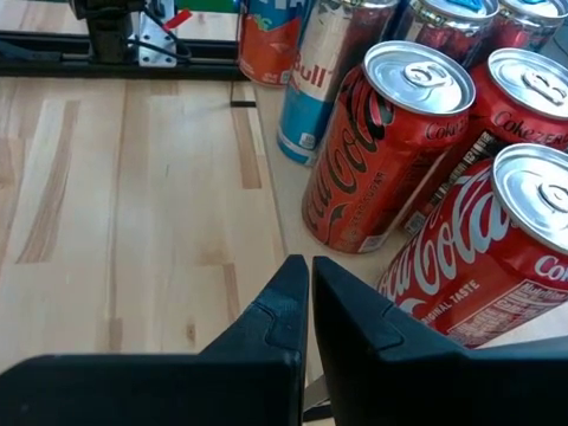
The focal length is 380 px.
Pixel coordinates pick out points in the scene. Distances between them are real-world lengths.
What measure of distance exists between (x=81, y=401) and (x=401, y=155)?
0.545ft

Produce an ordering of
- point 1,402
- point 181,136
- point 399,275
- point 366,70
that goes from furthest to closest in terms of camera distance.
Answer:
1. point 181,136
2. point 399,275
3. point 366,70
4. point 1,402

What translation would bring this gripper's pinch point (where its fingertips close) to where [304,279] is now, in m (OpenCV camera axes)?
(-0.005, -0.002, -0.022)

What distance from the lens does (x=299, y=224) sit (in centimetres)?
26.6

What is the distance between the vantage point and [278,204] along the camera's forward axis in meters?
0.279

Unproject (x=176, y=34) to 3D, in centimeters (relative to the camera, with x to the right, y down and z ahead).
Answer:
(-16.4, -27.4, 58.3)

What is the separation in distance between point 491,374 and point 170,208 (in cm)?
41.8

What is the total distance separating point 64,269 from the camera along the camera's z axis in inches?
14.51

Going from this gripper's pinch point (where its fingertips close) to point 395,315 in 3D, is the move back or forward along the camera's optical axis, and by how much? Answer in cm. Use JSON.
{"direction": "back", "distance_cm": 3.9}

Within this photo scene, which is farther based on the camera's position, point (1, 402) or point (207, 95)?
point (207, 95)

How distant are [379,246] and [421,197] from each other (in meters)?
0.042

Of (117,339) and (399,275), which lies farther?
(117,339)

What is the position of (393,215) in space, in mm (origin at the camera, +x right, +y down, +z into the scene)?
(63, 2, 221)

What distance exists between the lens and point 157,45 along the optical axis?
1.766ft

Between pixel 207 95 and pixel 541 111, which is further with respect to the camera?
pixel 207 95

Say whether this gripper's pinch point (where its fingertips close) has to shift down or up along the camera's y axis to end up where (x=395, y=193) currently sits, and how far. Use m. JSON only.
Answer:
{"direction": "up", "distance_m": 0.027}

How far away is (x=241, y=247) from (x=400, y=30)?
10.56 inches

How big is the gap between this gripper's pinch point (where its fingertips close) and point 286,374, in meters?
0.074

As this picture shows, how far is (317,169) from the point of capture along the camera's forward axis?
231mm

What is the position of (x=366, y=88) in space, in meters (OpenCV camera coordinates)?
(0.037, -0.057, 0.174)

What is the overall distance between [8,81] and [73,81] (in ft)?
0.258

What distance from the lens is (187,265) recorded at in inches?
15.46

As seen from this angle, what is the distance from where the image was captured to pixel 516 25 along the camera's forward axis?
0.218 meters

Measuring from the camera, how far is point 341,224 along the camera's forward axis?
0.748 feet

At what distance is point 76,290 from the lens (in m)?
0.359

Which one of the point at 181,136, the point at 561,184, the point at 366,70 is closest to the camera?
the point at 561,184

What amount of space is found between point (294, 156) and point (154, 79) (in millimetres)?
347
